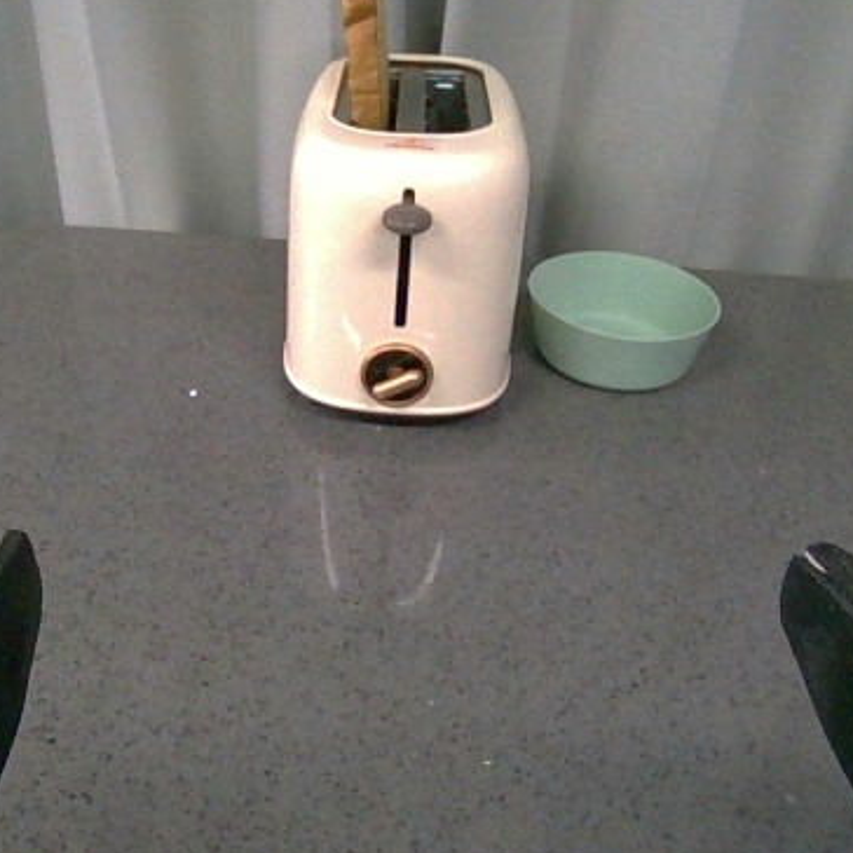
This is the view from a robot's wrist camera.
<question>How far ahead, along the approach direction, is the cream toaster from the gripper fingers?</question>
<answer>Along where the gripper points, the separation between its tips and the cream toaster is 36.4 centimeters.</answer>
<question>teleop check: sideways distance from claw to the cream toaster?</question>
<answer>Compared with the fingertips, the cream toaster sits off to the side by 3.6 centimeters to the right.</answer>
